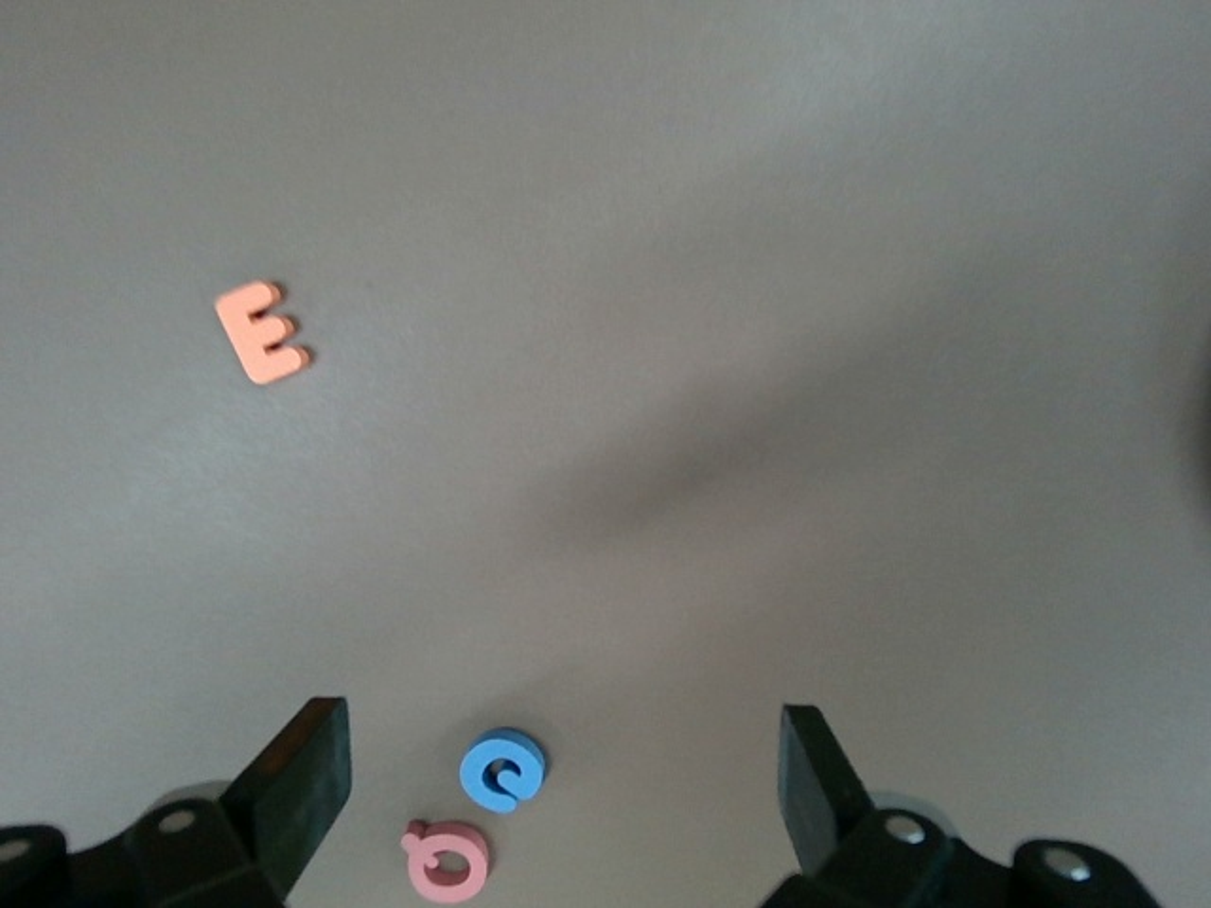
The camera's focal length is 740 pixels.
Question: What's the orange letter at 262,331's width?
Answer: The orange letter at 262,331: about 22 millimetres.

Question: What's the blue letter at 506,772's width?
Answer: The blue letter at 506,772: about 35 millimetres.

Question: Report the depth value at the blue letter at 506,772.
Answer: Around 288 millimetres.

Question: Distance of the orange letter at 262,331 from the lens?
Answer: I'd say 251 millimetres.

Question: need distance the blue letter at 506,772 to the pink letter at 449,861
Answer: Best guess: 53 millimetres.

